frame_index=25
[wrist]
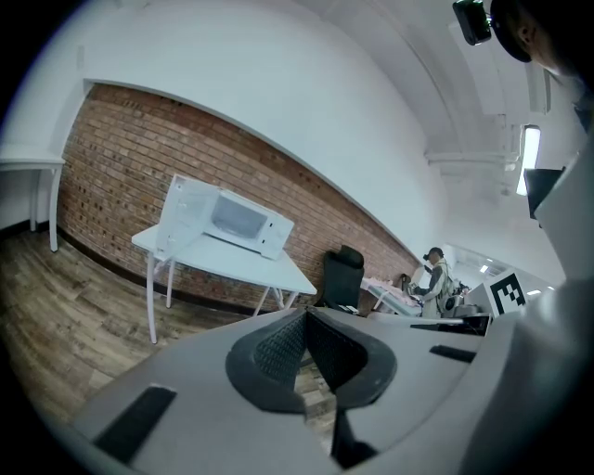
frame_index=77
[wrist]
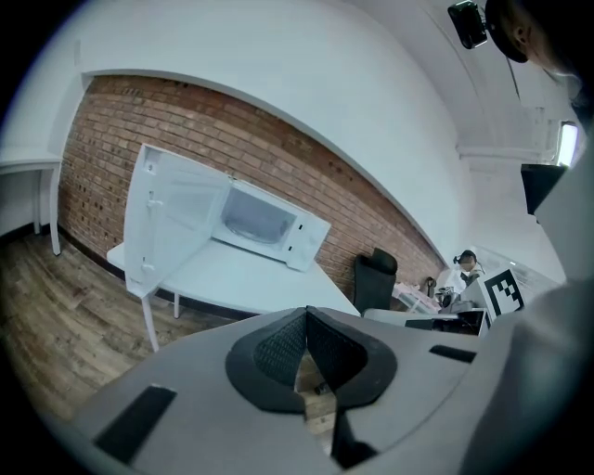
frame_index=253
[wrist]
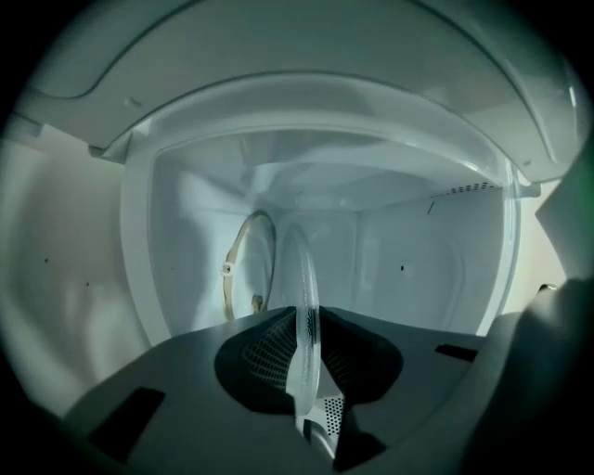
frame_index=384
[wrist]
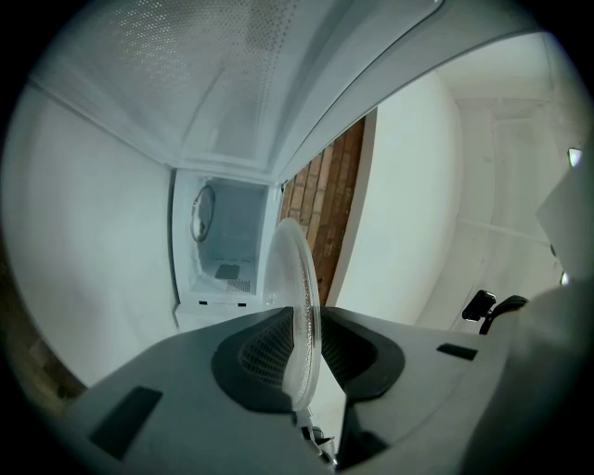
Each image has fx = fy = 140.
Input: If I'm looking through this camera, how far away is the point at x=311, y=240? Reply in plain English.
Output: About 75.9 cm from the camera.
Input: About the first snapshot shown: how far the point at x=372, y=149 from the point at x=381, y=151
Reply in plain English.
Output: It comes to 14.4 cm.
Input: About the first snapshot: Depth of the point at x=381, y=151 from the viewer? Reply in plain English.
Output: It's about 118.9 cm away.
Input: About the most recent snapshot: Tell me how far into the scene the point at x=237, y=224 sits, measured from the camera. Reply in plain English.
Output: I'd estimate 51.0 cm.
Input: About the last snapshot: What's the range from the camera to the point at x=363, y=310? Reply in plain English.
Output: 88.3 cm, roughly.
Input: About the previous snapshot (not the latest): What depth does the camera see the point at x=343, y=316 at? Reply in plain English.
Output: I'd say 7.8 cm.
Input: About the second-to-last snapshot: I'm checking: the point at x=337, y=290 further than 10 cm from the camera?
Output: yep
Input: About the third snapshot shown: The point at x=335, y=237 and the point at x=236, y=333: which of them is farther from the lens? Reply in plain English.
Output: I think the point at x=335, y=237.
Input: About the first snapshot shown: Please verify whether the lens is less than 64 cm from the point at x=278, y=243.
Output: nope
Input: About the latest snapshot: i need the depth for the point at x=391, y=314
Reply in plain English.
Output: About 107.1 cm from the camera.
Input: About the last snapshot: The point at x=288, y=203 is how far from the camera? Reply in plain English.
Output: About 66.5 cm.
